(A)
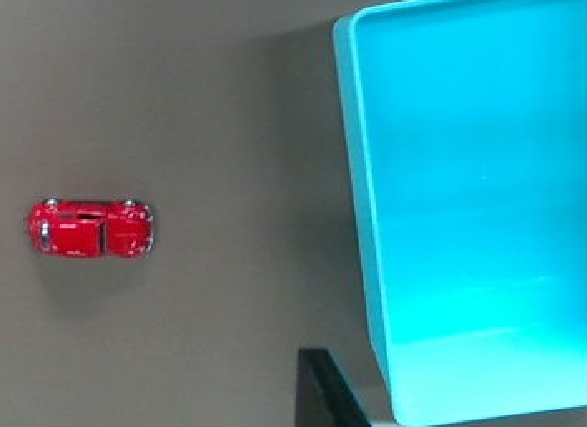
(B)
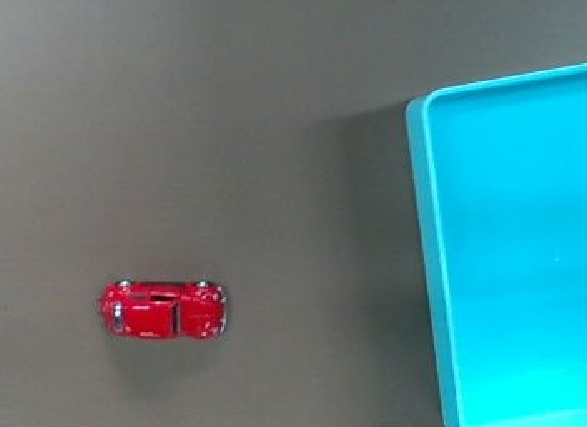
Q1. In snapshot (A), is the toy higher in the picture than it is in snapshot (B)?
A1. Yes.

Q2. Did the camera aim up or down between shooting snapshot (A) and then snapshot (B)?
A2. Up.

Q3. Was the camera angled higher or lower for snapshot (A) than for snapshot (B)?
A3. Lower.

